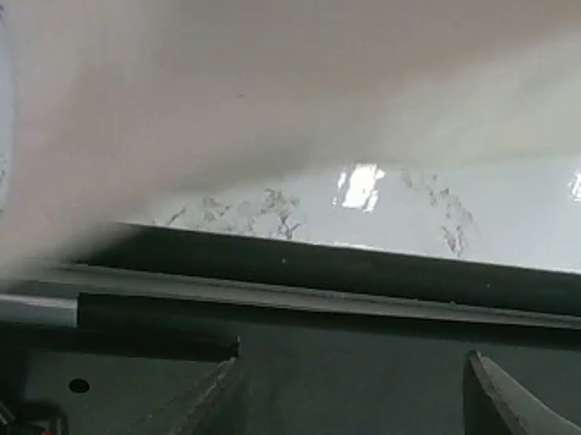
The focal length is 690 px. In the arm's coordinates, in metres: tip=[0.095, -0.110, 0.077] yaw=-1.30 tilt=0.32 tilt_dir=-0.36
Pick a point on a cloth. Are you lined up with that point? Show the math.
Cloth: at (226, 23)
Going straight down, the gripper lands at: (307, 213)
Error right in the picture: about -0.017 m
Error up in the picture: about 0.057 m
Picture right, in the arm's axes = (cos(yaw), sin(yaw)) = (cos(-1.30), sin(-1.30)) = (0.267, -0.964)
Picture up, in the arm's axes = (-sin(yaw), cos(yaw)) = (0.964, 0.267)
Move = error right * picture right + error up * picture up = -0.017 * (0.267, -0.964) + 0.057 * (0.964, 0.267) = (0.050, 0.032) m
Target = tip + move = (0.095, -0.110) + (0.050, 0.032) = (0.145, -0.078) m
Distance to move = sqrt(0.050^2 + 0.032^2) = 0.059 m
Lined up (within 0.02 m)? 0.059 >= 0.02, so no
